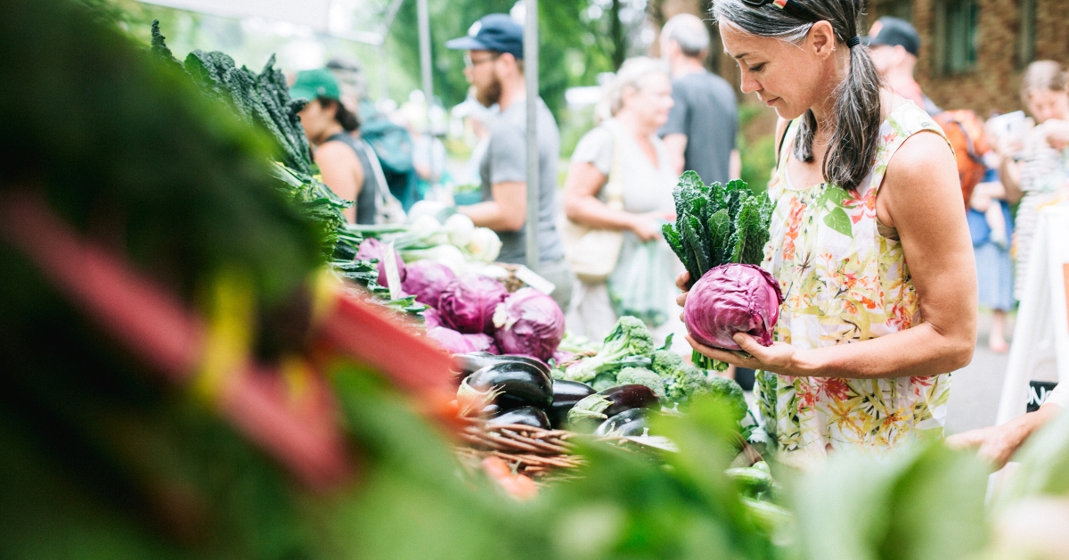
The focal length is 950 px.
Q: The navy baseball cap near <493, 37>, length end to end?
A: The longest side of the navy baseball cap near <493, 37> is approximately 0.22 m.
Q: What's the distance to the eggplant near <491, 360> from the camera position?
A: The estimated depth of the eggplant near <491, 360> from the camera is 1.72 m.
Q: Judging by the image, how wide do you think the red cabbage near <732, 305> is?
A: The physical width of the red cabbage near <732, 305> comes out to 0.16 m.
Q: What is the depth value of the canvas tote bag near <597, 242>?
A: Relative to the camera, the canvas tote bag near <597, 242> sits at a depth of 3.04 m.
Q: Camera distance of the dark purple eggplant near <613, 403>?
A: The camera is separated from the dark purple eggplant near <613, 403> by 1.64 m.
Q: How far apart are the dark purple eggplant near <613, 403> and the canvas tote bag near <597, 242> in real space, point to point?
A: The dark purple eggplant near <613, 403> and the canvas tote bag near <597, 242> sit about 1.44 m from each other.
